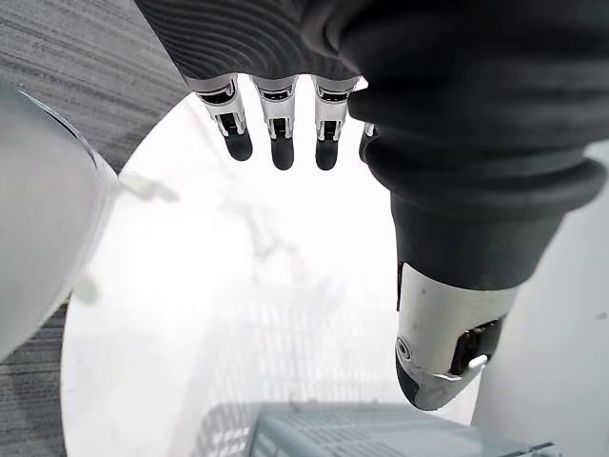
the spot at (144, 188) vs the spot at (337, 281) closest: The spot at (144, 188)
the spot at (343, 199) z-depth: 40.1 cm
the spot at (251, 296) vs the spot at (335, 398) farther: The spot at (335, 398)
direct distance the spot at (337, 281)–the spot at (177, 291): 19.8 cm
